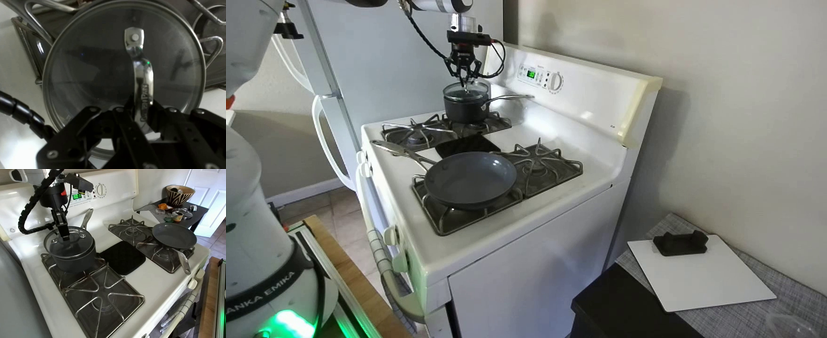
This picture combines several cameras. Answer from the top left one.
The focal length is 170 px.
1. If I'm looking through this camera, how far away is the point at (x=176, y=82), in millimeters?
approx. 199 mm
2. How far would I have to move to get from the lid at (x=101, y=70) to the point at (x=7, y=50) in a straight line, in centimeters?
approx. 20.3 cm
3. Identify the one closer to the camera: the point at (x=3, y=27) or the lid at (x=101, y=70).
the lid at (x=101, y=70)
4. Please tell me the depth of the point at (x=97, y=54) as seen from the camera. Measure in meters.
approx. 0.181 m
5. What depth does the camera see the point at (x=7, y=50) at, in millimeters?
approx. 291 mm
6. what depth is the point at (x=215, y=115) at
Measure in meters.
approx. 0.119 m
